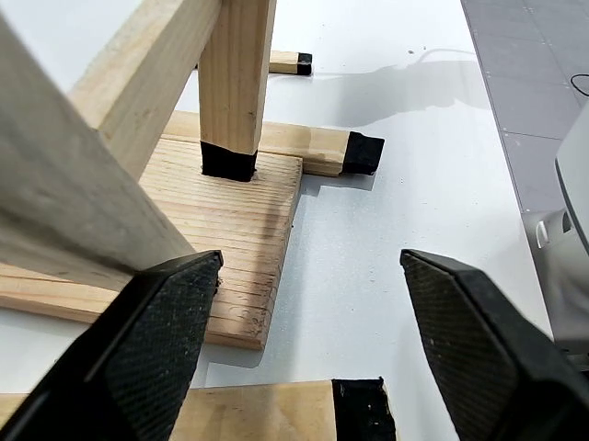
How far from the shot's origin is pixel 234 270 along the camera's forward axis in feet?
0.561

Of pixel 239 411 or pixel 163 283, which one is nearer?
pixel 163 283

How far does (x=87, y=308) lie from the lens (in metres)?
0.154

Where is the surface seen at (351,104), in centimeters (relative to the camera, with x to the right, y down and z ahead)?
(5.1, -14.3, 29.7)

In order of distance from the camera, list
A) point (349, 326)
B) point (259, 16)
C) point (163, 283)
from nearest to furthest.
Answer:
point (163, 283) < point (259, 16) < point (349, 326)

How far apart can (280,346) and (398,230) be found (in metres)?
0.125

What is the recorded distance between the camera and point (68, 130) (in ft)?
0.175

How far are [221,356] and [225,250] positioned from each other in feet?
0.210

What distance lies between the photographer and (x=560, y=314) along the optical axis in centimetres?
19.1

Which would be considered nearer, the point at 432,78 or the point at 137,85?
the point at 137,85

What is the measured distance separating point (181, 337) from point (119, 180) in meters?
0.041

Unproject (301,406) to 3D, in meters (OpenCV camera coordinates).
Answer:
(-0.001, 0.084, 0.141)

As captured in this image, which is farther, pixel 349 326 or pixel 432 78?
pixel 432 78

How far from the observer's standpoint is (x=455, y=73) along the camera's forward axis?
332 millimetres

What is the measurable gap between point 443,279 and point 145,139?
0.093 m

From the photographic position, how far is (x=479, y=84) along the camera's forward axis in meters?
0.322

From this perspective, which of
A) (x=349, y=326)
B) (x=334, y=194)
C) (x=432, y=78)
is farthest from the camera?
(x=432, y=78)

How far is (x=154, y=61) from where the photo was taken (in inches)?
3.26

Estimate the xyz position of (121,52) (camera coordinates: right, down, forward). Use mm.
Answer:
(-51, -52, 78)

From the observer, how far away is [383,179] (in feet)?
0.806

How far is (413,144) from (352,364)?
0.684ft

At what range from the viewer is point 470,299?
0.203 feet

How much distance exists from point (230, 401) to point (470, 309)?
0.421 ft
